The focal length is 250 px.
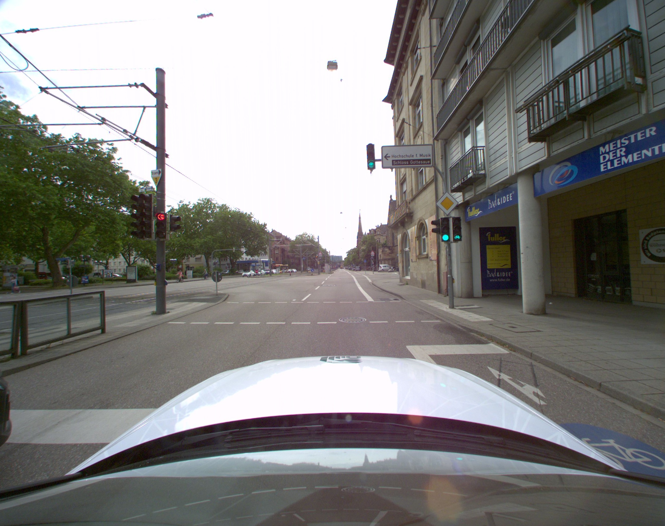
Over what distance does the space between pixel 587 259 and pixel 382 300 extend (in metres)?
7.89

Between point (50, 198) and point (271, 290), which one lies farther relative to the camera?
point (50, 198)

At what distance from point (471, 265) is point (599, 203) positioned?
4419 mm

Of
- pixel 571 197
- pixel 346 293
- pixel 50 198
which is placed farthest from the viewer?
pixel 50 198

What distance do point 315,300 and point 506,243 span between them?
8618 mm

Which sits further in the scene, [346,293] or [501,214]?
[346,293]

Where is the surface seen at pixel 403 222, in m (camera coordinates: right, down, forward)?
(4.89, -2.80, 18.30)

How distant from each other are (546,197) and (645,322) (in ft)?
22.5

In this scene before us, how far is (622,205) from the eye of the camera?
7814 millimetres

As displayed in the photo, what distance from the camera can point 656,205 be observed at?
699cm

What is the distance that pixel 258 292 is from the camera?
15272mm

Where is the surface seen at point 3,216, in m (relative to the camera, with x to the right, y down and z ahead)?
(-30.49, -4.08, 22.73)

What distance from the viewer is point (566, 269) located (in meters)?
9.84

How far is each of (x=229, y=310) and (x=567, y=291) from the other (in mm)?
12853

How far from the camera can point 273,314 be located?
7785mm

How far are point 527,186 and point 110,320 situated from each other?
1228 centimetres

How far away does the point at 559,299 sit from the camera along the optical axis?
9.04 m

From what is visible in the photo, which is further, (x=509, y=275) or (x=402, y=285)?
(x=402, y=285)

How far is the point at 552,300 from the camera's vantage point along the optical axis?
8.83 m

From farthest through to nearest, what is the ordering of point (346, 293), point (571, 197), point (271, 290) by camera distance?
point (271, 290)
point (346, 293)
point (571, 197)

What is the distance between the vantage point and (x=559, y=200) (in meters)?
10.1

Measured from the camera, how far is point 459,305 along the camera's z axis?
8.87 metres

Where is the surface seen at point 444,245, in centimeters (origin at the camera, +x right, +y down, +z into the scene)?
(484, -71, 1124)
